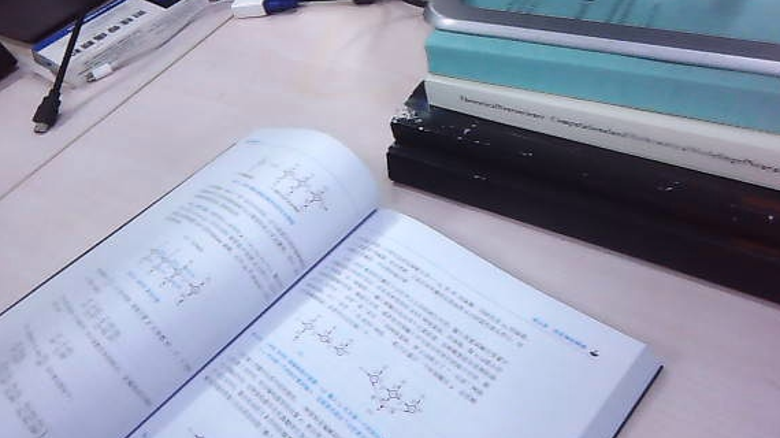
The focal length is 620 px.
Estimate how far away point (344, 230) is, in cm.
40.0
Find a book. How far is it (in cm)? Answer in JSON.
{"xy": [750, 156], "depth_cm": 32.0}
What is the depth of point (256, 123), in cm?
55.1
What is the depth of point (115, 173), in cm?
54.4
